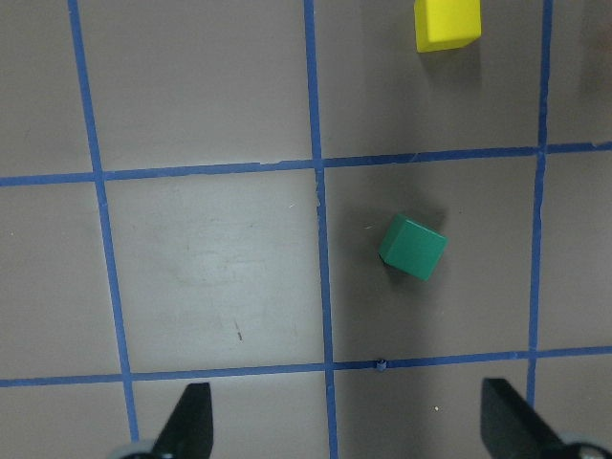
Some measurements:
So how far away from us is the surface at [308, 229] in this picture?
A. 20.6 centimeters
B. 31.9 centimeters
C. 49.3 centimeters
C
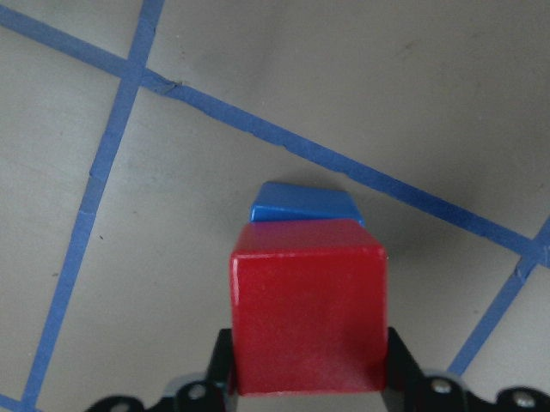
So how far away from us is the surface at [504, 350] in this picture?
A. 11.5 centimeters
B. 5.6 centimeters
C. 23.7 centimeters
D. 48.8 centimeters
C
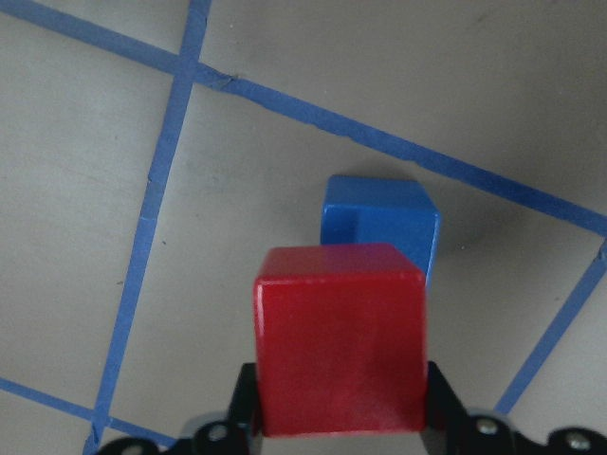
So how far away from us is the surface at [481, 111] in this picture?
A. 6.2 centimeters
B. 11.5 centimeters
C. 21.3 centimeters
C
